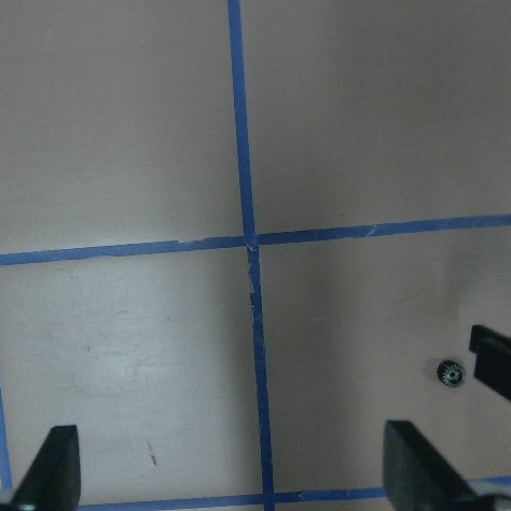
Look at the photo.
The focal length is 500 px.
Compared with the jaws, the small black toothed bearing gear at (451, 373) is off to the right.
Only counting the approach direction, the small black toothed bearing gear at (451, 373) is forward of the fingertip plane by 27 centimetres.
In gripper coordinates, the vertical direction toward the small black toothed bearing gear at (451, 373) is down.
